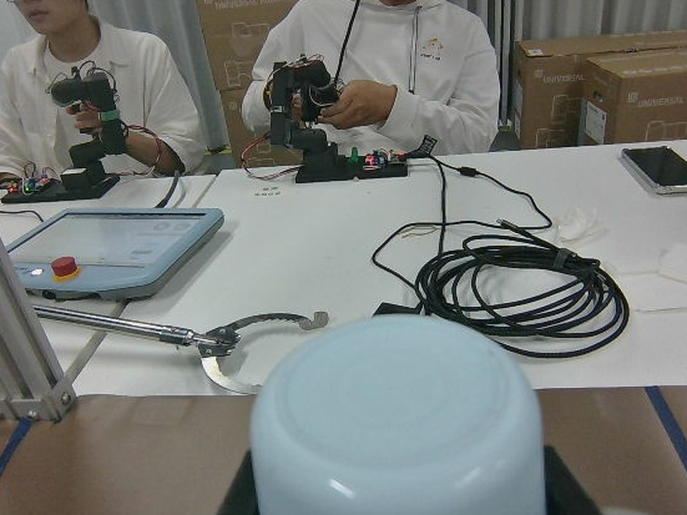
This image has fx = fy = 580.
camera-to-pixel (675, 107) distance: 233 centimeters
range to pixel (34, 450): 44 centimeters
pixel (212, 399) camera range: 46 centimeters
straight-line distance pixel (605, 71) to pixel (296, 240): 209 centimeters
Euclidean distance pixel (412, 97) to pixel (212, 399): 93 centimeters
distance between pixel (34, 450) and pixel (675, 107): 258 centimeters
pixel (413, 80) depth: 129 centimeters
